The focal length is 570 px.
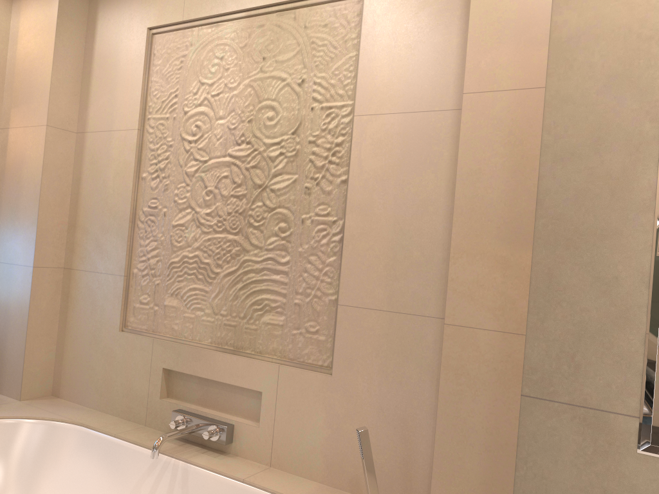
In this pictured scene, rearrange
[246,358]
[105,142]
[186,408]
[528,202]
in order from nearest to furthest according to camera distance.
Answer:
[528,202], [246,358], [186,408], [105,142]

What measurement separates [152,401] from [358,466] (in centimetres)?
96

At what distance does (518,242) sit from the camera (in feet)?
4.86

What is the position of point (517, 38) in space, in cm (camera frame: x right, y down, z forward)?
(50, -55, 152)

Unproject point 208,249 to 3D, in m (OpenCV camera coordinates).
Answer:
(-0.48, 0.01, 2.27)

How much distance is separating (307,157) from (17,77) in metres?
1.63

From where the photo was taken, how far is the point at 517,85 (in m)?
1.51

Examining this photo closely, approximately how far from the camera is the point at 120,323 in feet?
8.09

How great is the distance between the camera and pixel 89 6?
2.70 meters

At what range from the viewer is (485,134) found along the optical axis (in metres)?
1.54

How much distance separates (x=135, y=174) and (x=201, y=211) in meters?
0.41

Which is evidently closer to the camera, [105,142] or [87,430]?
[87,430]

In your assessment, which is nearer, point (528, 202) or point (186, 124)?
point (528, 202)

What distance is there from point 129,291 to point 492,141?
168 centimetres

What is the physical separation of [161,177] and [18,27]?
1.12 meters

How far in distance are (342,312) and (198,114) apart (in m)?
1.05

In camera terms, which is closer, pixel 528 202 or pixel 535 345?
pixel 535 345

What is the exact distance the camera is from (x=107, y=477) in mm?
2144

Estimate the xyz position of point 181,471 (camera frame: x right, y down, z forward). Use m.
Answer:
(-0.52, 0.79, 2.01)

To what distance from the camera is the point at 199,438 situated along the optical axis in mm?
2190

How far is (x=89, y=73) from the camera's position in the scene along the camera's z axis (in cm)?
267

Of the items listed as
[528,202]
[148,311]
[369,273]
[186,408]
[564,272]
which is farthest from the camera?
[148,311]

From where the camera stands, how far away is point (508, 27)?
1529 mm
